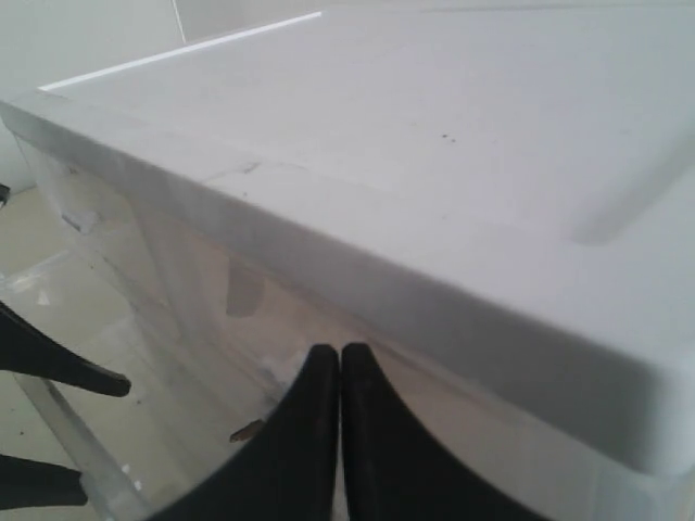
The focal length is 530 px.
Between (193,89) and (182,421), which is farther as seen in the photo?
(182,421)

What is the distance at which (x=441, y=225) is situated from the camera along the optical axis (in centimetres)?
9.6

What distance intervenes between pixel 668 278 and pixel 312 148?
0.325ft

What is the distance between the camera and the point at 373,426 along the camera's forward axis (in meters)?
0.08

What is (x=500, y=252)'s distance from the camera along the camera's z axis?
0.283 feet

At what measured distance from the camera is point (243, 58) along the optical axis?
0.889 ft

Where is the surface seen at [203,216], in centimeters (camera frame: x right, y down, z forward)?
(-3.6, -0.6, 13.6)

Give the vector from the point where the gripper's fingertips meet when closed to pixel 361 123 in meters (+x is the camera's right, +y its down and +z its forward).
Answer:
(0.005, -0.068, 0.045)

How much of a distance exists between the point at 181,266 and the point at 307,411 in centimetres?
11.8

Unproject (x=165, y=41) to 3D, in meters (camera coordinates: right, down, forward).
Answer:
(-0.292, -0.324, 0.878)

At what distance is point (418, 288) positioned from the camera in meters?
0.09

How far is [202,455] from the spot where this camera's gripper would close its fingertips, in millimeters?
272

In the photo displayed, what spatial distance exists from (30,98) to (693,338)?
10.56 inches

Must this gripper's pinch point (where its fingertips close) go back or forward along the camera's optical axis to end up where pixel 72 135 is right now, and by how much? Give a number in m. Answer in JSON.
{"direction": "forward", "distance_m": 0.067}

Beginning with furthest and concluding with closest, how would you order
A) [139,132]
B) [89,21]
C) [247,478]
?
[89,21]
[139,132]
[247,478]

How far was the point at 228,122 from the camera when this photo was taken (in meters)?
0.19

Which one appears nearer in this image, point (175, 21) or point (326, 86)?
point (326, 86)

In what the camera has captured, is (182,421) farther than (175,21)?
No

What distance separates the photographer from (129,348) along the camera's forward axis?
46.2cm

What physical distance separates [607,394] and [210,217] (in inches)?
3.79

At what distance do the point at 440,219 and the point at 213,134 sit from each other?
0.10m

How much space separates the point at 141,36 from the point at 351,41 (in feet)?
2.31

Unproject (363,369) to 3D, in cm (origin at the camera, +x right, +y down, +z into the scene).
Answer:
(0.3, 2.4, 10.1)

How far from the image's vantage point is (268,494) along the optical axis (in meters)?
0.06

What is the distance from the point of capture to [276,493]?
0.208 ft

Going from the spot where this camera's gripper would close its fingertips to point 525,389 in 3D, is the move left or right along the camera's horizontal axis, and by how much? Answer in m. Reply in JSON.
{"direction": "right", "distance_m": 0.027}

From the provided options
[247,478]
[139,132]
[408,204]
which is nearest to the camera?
[247,478]
